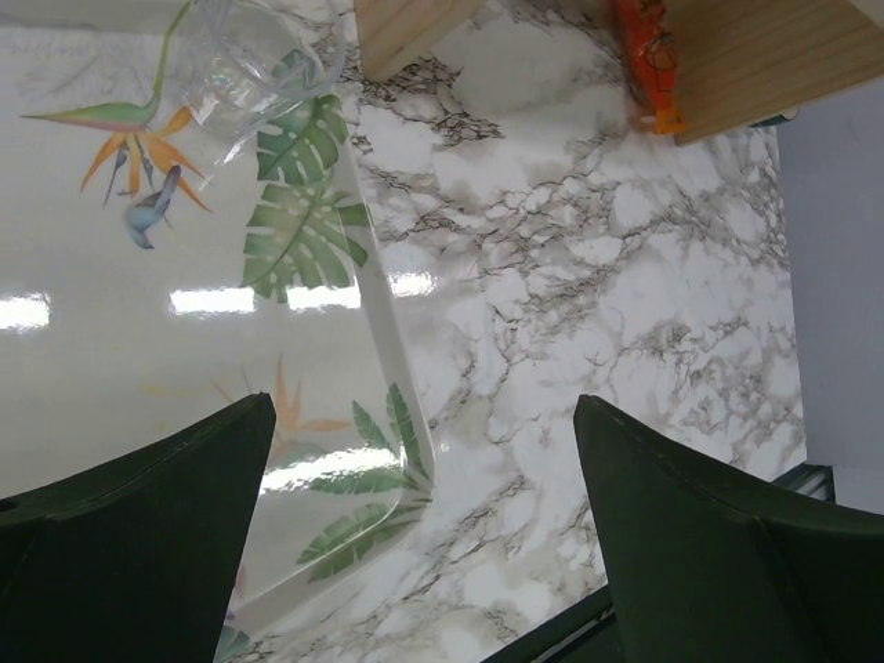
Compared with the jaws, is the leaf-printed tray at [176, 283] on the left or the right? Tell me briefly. Should be left.
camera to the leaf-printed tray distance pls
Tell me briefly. The leaf-printed tray sits about 260mm away.
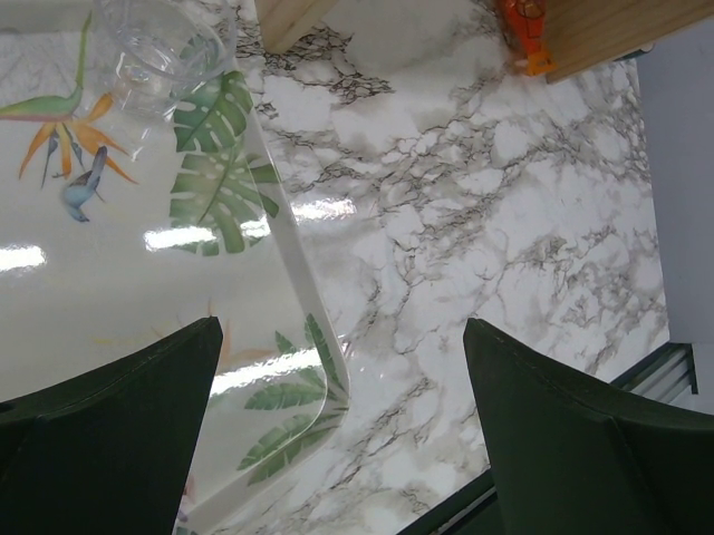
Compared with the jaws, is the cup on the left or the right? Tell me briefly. Should be left.
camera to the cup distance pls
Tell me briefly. The cup sits about 262mm away.
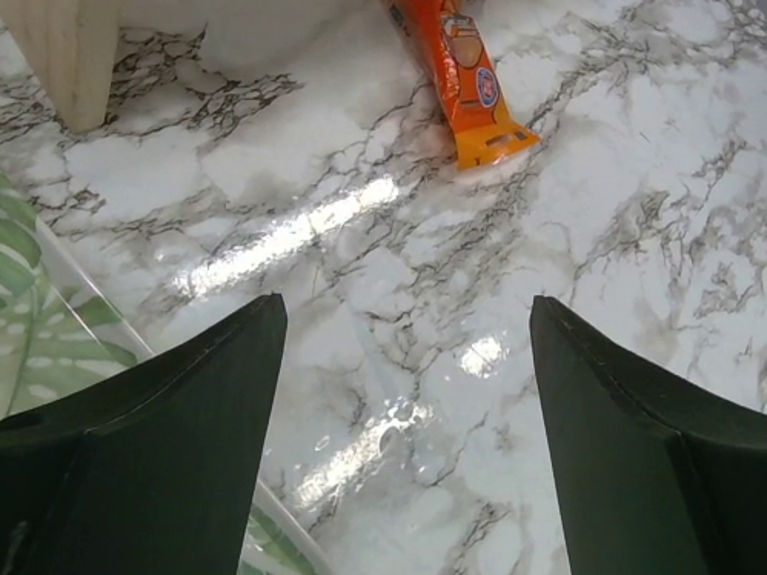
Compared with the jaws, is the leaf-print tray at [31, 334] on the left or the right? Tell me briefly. Should be left.
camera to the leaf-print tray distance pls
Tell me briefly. The leaf-print tray sits about 243mm away.
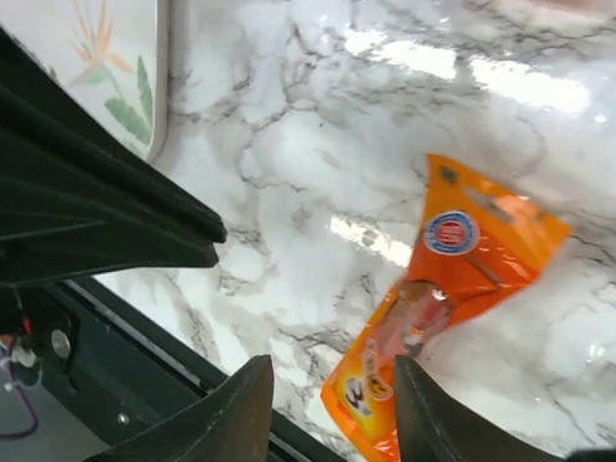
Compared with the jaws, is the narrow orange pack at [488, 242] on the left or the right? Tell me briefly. Should be right.
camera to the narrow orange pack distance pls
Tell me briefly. The narrow orange pack sits about 233mm away.
